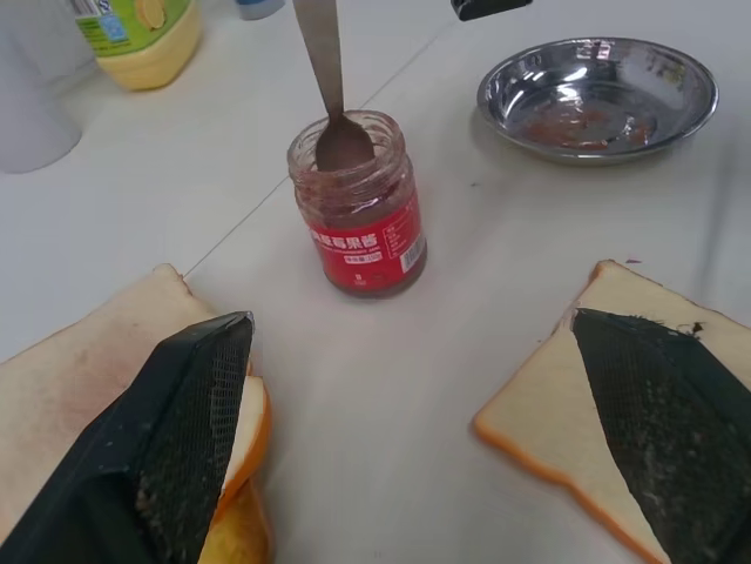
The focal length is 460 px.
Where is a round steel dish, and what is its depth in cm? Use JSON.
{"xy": [599, 94], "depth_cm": 32.1}
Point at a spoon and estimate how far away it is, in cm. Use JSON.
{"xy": [335, 119], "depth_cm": 19.7}
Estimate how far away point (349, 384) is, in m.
0.219
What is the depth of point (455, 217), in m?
0.277
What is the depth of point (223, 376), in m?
0.084
